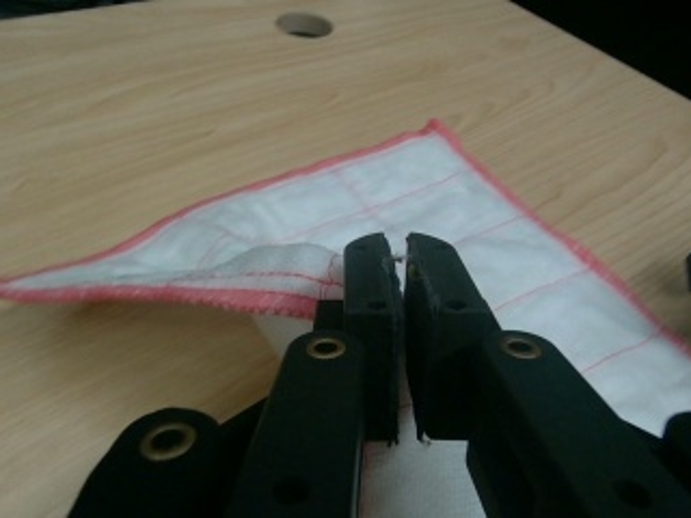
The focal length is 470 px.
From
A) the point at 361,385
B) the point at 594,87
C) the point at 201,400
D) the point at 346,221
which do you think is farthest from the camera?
the point at 594,87

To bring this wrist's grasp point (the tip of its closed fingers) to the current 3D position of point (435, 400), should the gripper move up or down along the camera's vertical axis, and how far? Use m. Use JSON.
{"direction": "down", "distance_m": 0.022}

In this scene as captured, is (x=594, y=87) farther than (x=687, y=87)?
No

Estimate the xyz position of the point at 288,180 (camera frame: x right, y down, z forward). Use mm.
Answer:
(-33, -45, 270)

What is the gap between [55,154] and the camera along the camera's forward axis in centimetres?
26.5

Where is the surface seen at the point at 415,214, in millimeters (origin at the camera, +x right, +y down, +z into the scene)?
(39, -25, 263)

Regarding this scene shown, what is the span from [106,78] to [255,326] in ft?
0.736

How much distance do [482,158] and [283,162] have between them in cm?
13.2

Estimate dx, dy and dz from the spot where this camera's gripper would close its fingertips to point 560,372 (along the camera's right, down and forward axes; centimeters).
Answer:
(1.9, 1.4, -4.6)

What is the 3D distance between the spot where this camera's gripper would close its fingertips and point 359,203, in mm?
154

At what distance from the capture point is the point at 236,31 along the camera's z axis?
38.5 centimetres

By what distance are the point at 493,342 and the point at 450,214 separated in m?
0.202

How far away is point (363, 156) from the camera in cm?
29.3

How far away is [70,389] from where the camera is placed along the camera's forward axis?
0.596ft

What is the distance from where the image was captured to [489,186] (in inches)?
11.50

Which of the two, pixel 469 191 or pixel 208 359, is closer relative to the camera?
pixel 208 359

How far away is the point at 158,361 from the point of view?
0.193 meters

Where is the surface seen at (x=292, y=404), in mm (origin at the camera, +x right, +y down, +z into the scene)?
(-7, 19, 60)

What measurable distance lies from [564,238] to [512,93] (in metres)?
0.161

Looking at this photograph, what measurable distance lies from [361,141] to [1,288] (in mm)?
211

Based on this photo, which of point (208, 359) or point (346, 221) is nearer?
point (208, 359)

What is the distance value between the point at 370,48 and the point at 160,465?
397mm

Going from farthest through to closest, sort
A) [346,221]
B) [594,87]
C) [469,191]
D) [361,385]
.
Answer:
1. [594,87]
2. [469,191]
3. [346,221]
4. [361,385]

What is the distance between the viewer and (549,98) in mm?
378

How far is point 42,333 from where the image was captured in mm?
195

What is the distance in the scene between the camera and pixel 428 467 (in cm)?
17.0

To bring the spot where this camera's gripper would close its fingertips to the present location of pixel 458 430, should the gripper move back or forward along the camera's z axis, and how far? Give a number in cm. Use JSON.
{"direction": "back", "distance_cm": 3.0}
